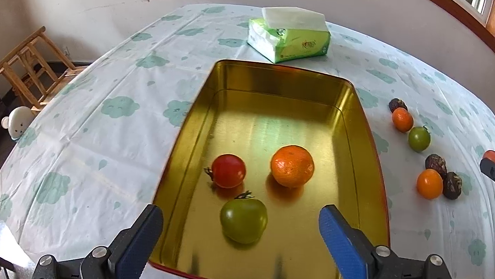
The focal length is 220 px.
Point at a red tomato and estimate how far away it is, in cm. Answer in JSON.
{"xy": [227, 173], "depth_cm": 18.3}
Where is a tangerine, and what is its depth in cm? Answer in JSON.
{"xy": [291, 164], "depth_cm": 18.1}
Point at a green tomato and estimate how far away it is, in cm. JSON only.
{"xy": [419, 136], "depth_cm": 21.9}
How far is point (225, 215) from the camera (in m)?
0.155
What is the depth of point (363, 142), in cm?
19.7
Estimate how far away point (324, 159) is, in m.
0.225
